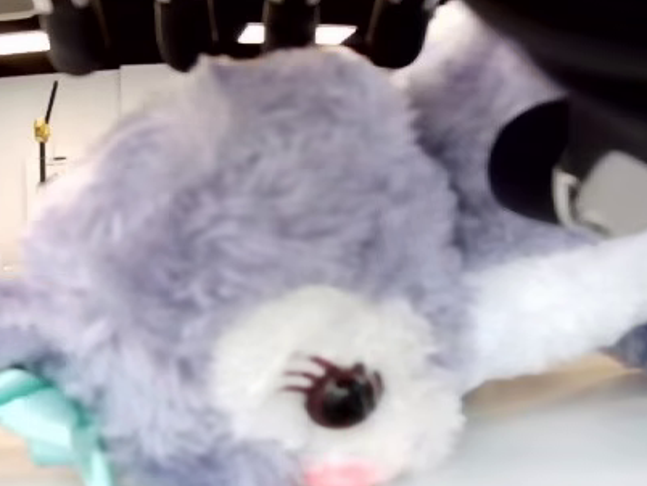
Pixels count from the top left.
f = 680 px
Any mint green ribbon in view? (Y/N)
Y.

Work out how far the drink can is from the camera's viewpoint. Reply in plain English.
There isn't a drink can in this view.

